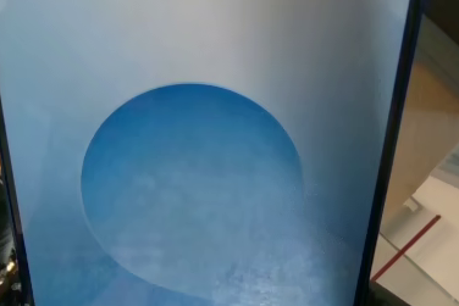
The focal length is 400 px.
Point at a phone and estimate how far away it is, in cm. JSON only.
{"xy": [198, 62], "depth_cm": 7.3}
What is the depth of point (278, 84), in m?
0.073
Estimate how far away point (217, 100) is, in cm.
7.5
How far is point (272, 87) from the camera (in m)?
0.073
